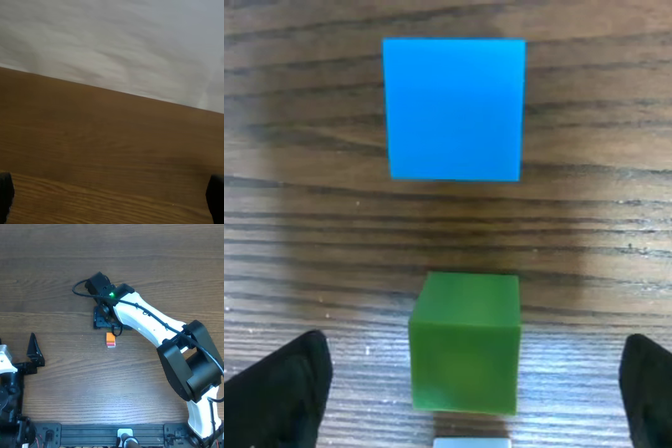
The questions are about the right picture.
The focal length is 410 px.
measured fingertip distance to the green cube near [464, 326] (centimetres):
1.1
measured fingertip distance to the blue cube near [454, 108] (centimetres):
5.8
